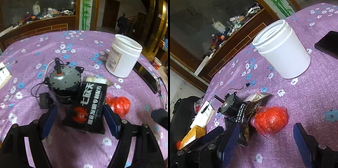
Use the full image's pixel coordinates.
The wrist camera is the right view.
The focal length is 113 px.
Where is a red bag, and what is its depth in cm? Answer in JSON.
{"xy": [271, 119], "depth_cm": 17.3}
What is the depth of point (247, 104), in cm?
21.6
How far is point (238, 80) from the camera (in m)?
0.410
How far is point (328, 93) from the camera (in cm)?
15.9
